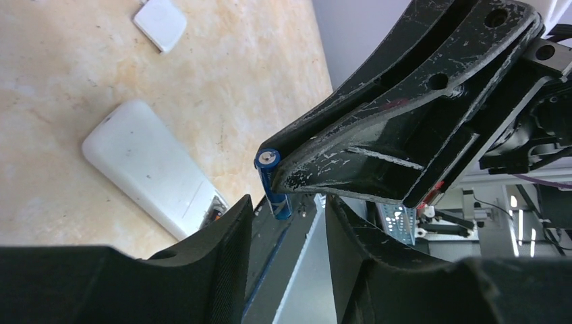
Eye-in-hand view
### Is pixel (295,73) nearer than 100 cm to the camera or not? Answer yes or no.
Yes

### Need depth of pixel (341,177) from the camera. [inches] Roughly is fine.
~5 in

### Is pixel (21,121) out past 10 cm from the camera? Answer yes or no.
Yes

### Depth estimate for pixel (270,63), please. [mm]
~424 mm

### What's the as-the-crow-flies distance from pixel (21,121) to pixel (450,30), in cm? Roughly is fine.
~22 cm

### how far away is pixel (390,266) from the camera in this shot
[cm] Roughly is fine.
~6 cm

